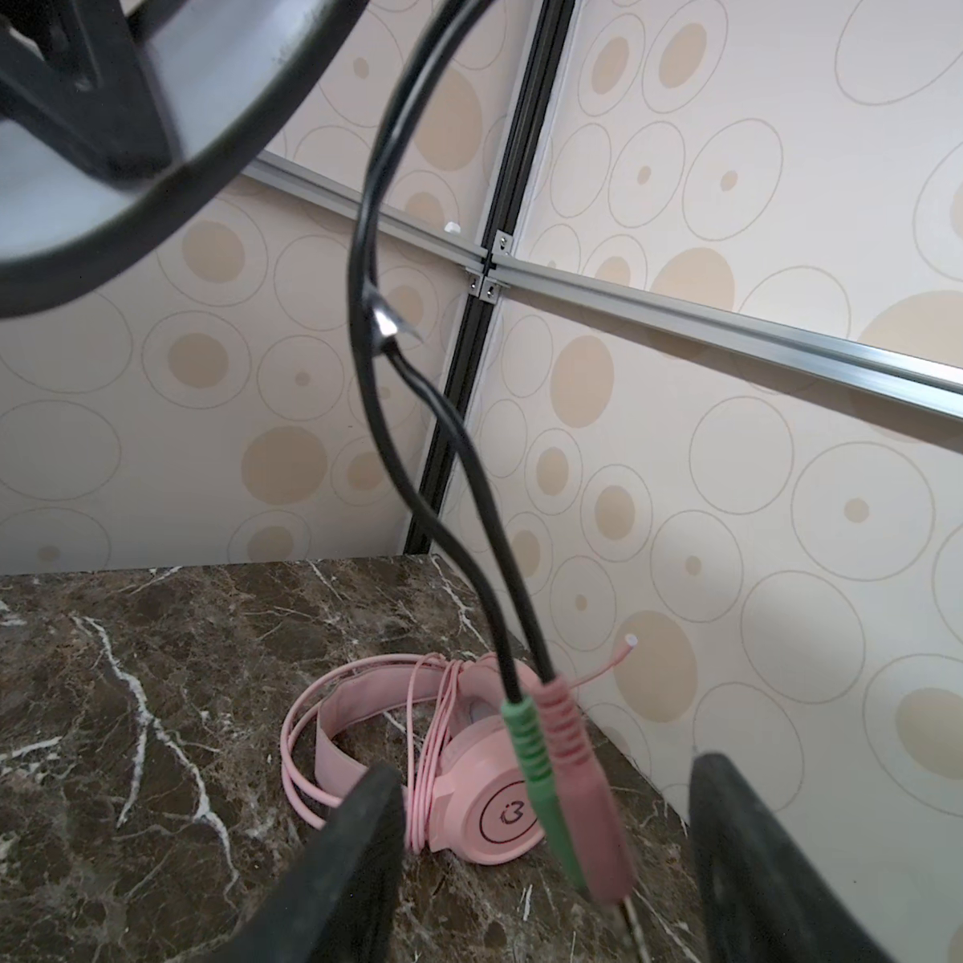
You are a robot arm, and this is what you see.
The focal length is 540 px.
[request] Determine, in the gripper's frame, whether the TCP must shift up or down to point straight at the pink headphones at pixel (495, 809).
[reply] down
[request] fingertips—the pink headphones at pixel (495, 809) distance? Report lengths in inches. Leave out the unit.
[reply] 13.5
